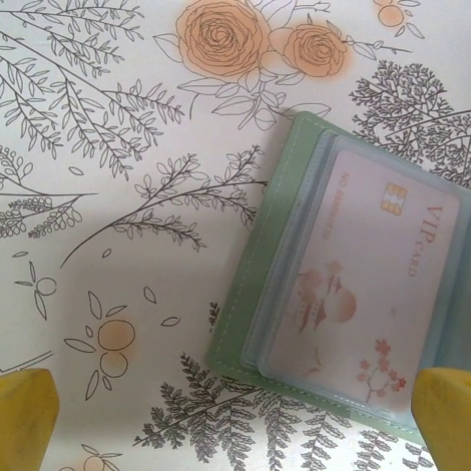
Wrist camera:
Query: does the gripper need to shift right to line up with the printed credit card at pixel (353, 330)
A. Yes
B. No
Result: A
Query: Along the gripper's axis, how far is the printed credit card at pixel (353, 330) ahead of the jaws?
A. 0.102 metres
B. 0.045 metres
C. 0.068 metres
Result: B
